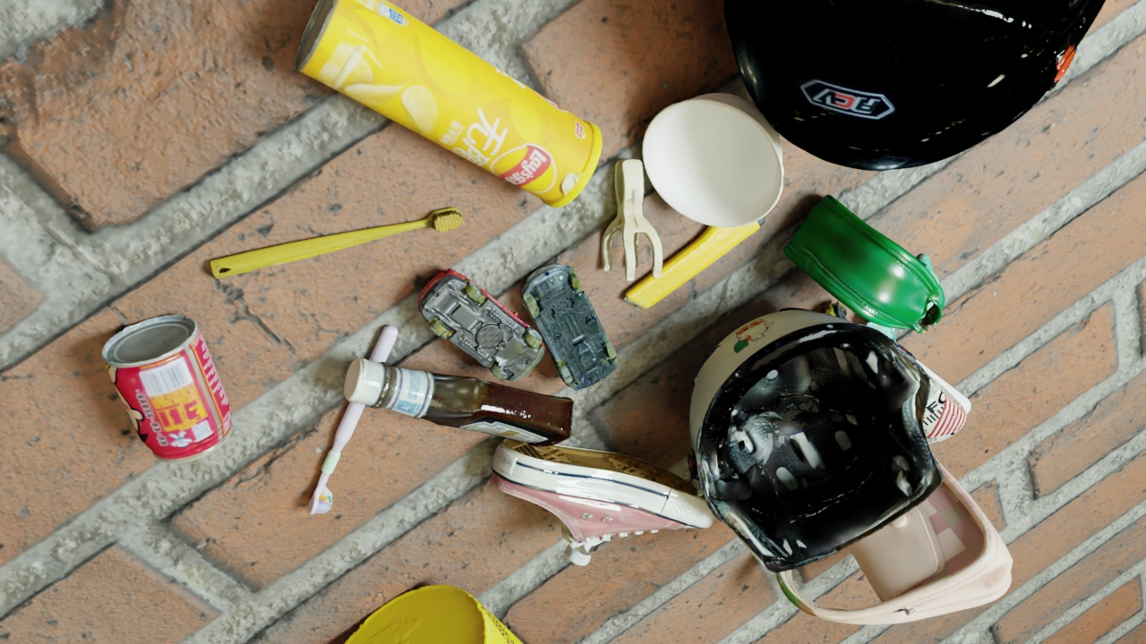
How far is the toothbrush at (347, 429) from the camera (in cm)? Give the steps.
Edges: (389, 325), (315, 514)
True size across the view ≈ 17.4 cm
Apparent size = √((389 - 315)² + (514 - 325)²) = 203 px
Focal length ≈ 820 px
Depth = focal length × true size / apparent size = 820 × 17.4 / 203 = 70.3 cm
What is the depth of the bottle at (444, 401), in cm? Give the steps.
Edges: (346, 378), (572, 425)
True size across the view ≈ 19.6 cm
Apparent size = √((572 - 346)² + (425 - 378)²) = 231 px
Depth = focal length × true size / apparent size = 820 × 19.6 / 231 = 69.6 cm
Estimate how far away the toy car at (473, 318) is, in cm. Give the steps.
Edges: (425, 284), (534, 368)
True size across the view ≈ 11.5 cm
Apparent size = √((534 - 425)² + (368 - 284)²) = 138 px
Depth = focal length × true size / apparent size = 820 × 11.5 / 138 = 68.3 cm
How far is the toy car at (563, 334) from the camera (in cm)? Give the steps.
Edges: (540, 268), (597, 382)
True size across the view ≈ 11.3 cm
Apparent size = √((597 - 540)² + (382 - 268)²) = 127 px
Depth = focal length × true size / apparent size = 820 × 11.3 / 127 = 73.0 cm
